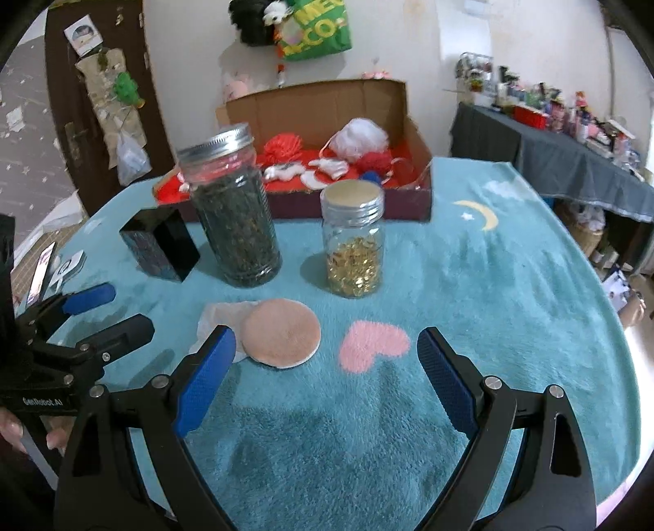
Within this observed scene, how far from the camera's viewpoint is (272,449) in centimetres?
11.0

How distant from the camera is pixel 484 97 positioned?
2.749 feet

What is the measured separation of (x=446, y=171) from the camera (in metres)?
0.36

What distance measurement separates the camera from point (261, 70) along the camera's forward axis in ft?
3.41

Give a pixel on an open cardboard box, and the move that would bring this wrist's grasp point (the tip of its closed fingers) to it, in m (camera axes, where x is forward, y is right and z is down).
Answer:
(319,106), offset (0.276, -0.011, -0.321)

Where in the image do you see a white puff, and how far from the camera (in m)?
[364,137], 0.353 m

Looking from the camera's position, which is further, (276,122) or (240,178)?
(276,122)

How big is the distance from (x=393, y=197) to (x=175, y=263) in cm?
22.0

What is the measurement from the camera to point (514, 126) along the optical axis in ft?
1.84

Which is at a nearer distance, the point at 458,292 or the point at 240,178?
the point at 240,178

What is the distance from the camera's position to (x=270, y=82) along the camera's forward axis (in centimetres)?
108.6

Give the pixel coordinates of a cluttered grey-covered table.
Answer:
(572, 163)

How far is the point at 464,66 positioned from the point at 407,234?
4.108 ft

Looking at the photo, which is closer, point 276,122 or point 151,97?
point 276,122

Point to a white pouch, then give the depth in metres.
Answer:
[217,317], 0.175 metres

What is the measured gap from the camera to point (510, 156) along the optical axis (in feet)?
1.82

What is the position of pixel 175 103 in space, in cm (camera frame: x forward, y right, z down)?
(120.3, -98.5, -103.4)

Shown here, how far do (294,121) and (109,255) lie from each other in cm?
40.8

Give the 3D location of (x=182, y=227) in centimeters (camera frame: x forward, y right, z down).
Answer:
(21.8, -13.9, -3.3)

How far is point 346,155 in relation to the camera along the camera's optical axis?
37.2cm

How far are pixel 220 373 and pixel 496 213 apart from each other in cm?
32.0
